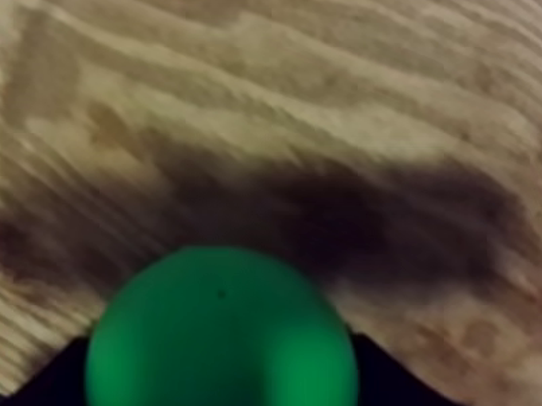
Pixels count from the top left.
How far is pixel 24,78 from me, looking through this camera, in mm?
~159 millimeters
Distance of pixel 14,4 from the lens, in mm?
~155 millimeters
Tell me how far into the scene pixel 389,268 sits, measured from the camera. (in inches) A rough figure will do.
~6 inches
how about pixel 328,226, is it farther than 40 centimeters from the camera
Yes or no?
no
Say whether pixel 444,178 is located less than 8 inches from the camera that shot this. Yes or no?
yes
